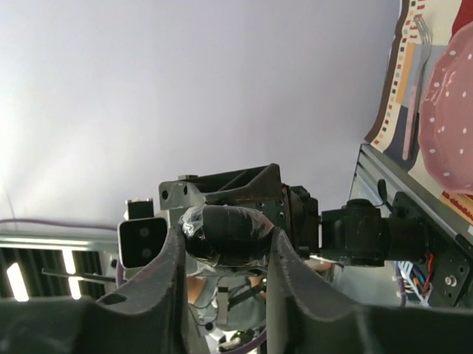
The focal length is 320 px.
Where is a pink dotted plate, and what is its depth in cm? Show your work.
Location: (462, 137)
Opposite edges: (463, 27), (463, 193)
Apparent span = 193 − 27 = 166 px
True span ≈ 19.2 cm
Distance = focal length × true span / apparent span = 320 × 19.2 / 166 = 37.0 cm
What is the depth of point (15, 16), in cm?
59.7
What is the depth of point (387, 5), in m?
0.586
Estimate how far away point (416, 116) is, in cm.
50.2
